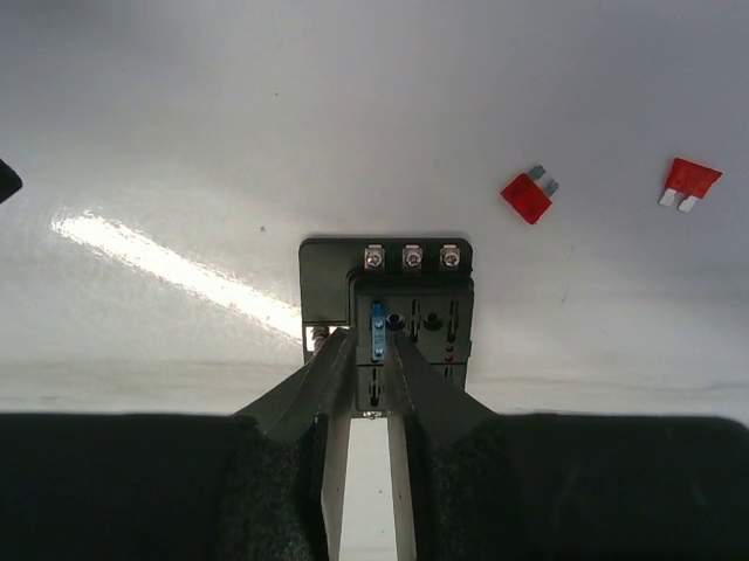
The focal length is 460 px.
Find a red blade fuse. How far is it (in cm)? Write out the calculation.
Position in the image: (691, 180)
Endpoints: (682, 211), (698, 165)
Size in the image = sqrt((698 - 682)^2 + (211 - 165)^2) = 49 px
Actual size: about 1.9 cm
Distance from the camera = focal length * actual size / size in the image = 460 * 1.9 / 49 = 17.8 cm
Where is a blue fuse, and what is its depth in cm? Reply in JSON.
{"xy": [378, 314], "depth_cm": 17.8}
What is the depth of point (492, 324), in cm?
20.7
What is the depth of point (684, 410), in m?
0.231
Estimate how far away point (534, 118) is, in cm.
17.6
